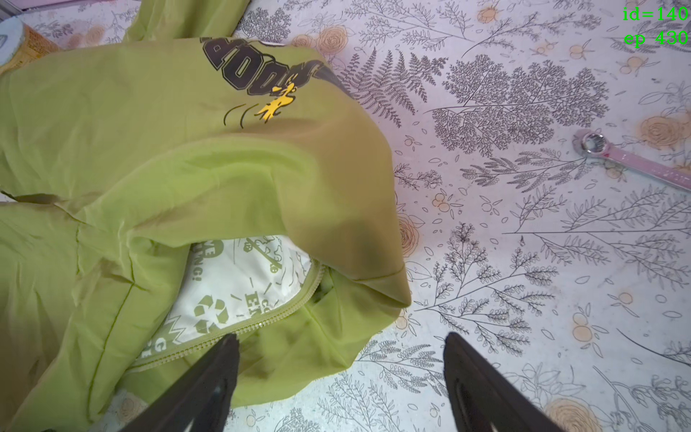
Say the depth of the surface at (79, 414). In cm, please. The depth of the surface at (79, 414) is 18.7 centimetres.
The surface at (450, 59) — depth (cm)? The range from the camera to the surface at (450, 59) is 26.2 centimetres.
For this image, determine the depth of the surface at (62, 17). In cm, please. In camera coordinates, the surface at (62, 17) has a depth of 42.2 centimetres.
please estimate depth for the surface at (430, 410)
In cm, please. The range from the camera to the surface at (430, 410) is 19.9 centimetres.
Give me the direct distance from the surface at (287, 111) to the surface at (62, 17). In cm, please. The surface at (62, 17) lies at a distance from the surface at (287, 111) of about 56.7 centimetres.
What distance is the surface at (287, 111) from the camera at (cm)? The camera is separated from the surface at (287, 111) by 17.6 centimetres.
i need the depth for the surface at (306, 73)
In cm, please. The camera is separated from the surface at (306, 73) by 19.0 centimetres.
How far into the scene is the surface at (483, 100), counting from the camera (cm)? Looking through the camera, the surface at (483, 100) is about 24.6 centimetres away.
